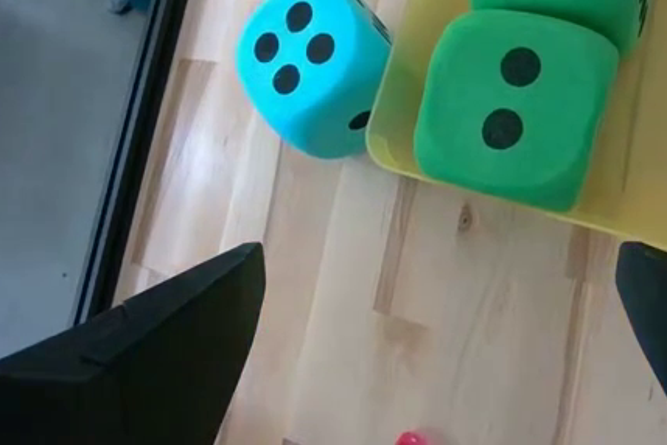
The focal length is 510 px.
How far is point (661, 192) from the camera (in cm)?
26.4
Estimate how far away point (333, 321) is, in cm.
32.8
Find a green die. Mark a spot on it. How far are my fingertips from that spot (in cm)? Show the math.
Where the fingertips would meet: pixel (444, 261), depth: about 11.0 cm
Green die: pixel (523, 69), depth: about 21.2 cm
Ahead = object depth - fingertip depth = 21.2 - 11.0 = 10.2 cm
Right of the fingertips: about 4.3 cm
Down from the fingertips: about -6.3 cm
Straight-line distance = sqrt(ahead^2 + right^2 + down^2) = sqrt(10.2^2 + 4.3^2 + (-6.3)^2) = 12.7 cm
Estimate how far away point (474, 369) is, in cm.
28.8
